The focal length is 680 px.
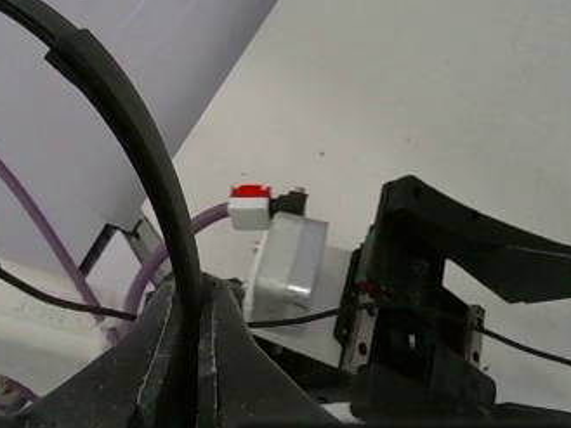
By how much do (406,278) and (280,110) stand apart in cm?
48.4

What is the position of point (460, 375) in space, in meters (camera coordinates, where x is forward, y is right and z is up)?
(0.330, 0.083, -0.077)

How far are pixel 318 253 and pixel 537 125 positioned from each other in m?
0.327

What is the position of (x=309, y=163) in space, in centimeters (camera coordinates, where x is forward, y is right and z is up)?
(72.0, 2.4, 5.3)

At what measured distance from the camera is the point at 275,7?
2.913ft

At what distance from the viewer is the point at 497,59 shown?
60.2 cm

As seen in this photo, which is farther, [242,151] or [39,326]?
[242,151]

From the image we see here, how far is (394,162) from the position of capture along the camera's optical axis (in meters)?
0.638

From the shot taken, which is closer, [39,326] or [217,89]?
[39,326]

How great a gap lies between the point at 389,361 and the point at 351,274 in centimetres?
4.3

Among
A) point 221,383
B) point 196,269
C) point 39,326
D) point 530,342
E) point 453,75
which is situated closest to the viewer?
point 221,383

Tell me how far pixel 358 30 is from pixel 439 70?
13.8 cm

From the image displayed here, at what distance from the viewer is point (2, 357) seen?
1.287ft

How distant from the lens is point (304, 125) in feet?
2.458

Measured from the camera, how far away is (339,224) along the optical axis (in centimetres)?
65.5

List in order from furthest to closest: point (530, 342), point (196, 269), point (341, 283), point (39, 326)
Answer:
point (530, 342) > point (39, 326) > point (341, 283) > point (196, 269)

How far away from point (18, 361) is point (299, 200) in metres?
0.213

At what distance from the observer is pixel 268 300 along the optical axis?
28.6cm

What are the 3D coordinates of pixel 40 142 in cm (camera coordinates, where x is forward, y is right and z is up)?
(85.3, -31.6, 9.2)

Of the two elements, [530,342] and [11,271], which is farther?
[530,342]

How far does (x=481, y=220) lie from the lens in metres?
0.346

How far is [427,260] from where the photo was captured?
35.1cm

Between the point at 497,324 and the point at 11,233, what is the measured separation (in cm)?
64.9
